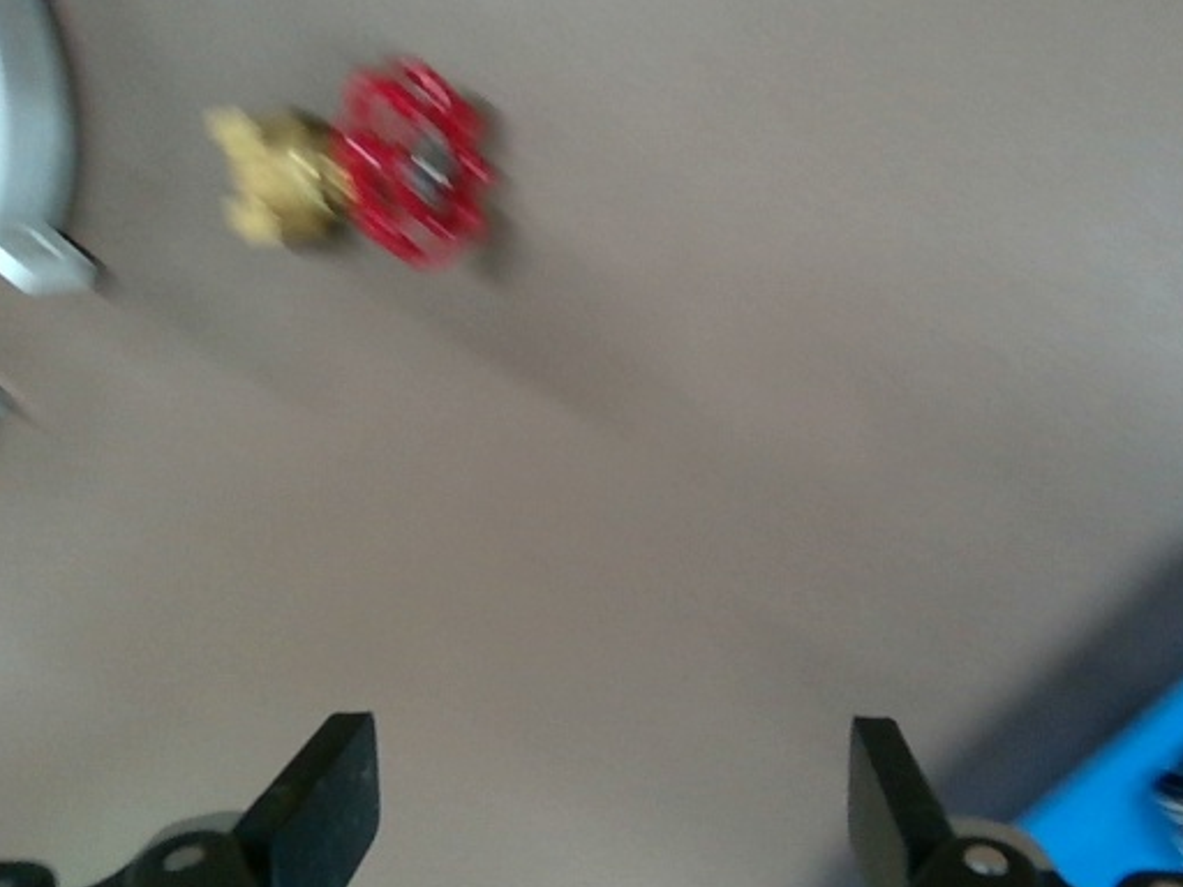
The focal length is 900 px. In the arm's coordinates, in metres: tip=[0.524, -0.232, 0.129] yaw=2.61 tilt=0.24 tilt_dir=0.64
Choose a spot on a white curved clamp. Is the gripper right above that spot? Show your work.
White curved clamp: pixel (17, 153)
Spot straight below the gripper: (675, 496)
Gap right in the image ≈ -0.191 m
Gap up in the image ≈ 0.112 m
Image right, in the arm's axes = (cos(yaw), sin(yaw)) = (cos(2.61), sin(2.61)) = (-0.862, 0.507)
Image up, in the arm's axes = (-sin(yaw), cos(yaw)) = (-0.507, -0.862)
Move = gap right × image right + gap up × image up = -0.191 × (-0.862, 0.507) + 0.112 × (-0.507, -0.862) = (0.108, -0.193) m
Goal = tip + move = (0.524, -0.232) + (0.108, -0.193) = (0.632, -0.425) m
Length of the move = √(0.108² + (-0.193)²) = 0.221 m
Lined up (within 0.02 m)? 0.221 ≥ 0.02, so no
